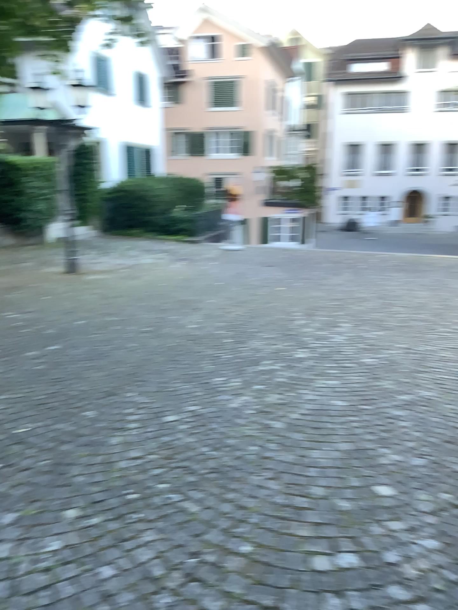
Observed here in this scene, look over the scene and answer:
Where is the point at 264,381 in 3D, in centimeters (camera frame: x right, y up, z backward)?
(30, -67, -415)

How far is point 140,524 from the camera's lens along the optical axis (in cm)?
219

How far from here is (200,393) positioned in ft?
12.6

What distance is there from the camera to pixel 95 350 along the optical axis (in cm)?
488

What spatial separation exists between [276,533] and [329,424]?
1266mm

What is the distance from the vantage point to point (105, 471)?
8.63 feet

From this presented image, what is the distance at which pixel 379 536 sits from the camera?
2.14 metres

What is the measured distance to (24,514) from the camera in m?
2.26

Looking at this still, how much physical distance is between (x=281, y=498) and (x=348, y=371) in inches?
87.1

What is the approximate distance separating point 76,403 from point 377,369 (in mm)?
2571

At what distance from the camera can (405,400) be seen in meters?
3.79

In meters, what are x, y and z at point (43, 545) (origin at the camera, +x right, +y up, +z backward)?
(-0.74, -0.99, -2.05)

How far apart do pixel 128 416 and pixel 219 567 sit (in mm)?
1579

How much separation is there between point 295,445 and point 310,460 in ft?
0.60

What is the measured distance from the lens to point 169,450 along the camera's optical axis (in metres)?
2.88

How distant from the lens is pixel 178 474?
8.57ft

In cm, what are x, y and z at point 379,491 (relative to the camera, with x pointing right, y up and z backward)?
(74, -95, -250)

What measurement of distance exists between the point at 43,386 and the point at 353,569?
2.75 m
